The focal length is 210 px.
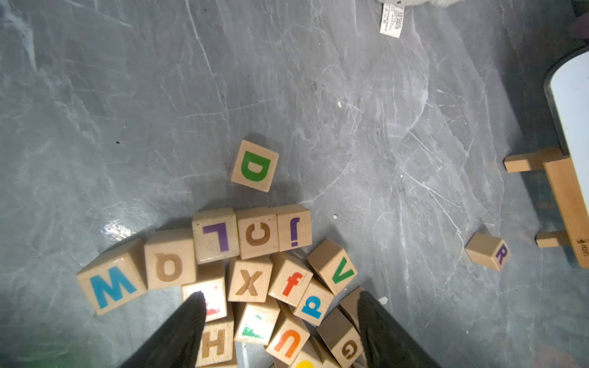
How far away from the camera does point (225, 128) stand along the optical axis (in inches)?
6.64

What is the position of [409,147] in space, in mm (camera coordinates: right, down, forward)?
(140, -39, 233)

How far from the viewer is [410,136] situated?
23.3 centimetres

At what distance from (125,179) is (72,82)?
2.62 inches

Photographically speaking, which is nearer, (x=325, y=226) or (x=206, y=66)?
(x=206, y=66)

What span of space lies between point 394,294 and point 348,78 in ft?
0.77

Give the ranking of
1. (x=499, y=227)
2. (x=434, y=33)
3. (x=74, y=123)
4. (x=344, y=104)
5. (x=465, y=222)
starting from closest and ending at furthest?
(x=74, y=123) < (x=344, y=104) < (x=434, y=33) < (x=465, y=222) < (x=499, y=227)

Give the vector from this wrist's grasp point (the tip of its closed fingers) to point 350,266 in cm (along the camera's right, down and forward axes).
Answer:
(5.8, 1.7, 8.7)

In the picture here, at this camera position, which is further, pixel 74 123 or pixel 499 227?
pixel 499 227

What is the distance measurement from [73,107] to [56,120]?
0.01 metres

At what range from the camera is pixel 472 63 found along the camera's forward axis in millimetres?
256

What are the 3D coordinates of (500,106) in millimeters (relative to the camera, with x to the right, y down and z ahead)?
(294, -101, 280)

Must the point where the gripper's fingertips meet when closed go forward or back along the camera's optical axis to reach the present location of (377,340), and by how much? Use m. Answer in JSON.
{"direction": "back", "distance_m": 0.019}

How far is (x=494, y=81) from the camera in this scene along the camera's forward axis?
0.27m

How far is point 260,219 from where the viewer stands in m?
0.15

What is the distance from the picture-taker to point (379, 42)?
0.688ft

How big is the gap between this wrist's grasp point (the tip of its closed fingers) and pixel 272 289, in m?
0.07

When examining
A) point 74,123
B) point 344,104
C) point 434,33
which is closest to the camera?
point 74,123

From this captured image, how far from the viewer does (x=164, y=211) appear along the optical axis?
6.23 inches

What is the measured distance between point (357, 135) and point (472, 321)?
319 millimetres

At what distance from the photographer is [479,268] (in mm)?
293

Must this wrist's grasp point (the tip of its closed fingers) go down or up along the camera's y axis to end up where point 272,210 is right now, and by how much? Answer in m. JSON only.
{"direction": "up", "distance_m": 0.031}

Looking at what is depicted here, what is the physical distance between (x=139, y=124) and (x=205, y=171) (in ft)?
0.18

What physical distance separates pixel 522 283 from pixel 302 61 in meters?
0.47

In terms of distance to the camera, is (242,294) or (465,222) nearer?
(242,294)

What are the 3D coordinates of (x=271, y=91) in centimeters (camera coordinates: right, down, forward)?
(-1.2, -7.6, 17.8)

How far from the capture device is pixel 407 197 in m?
0.24
